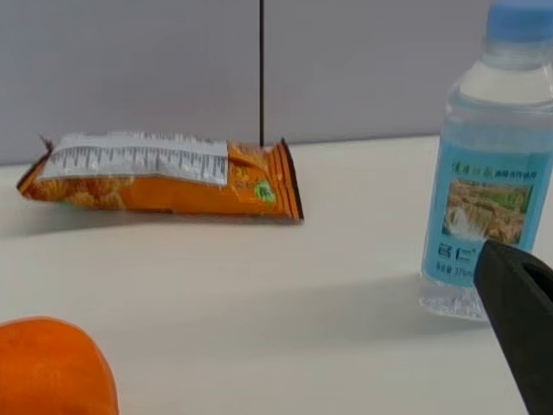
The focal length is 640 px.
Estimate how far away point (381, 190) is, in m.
0.538
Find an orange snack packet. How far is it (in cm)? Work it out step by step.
Position in the image: (118, 171)
Endpoints: (32, 165), (295, 181)
Size in the image = sqrt((295 - 32)^2 + (181 - 165)^2) = 263 px
Real size: about 21.2 cm
Depth = focal length * real size / size in the image = 640 * 21.2 / 263 = 51.6 cm
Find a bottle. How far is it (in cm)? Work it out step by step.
Position in the image: (505, 122)
Endpoints: (440, 144), (551, 168)
Size in the image = sqrt((551 - 440)^2 + (168 - 144)^2) = 114 px
Real size: about 5.6 cm
Depth = focal length * real size / size in the image = 640 * 5.6 / 114 = 31.4 cm
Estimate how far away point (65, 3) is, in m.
0.558
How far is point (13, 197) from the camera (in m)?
0.570
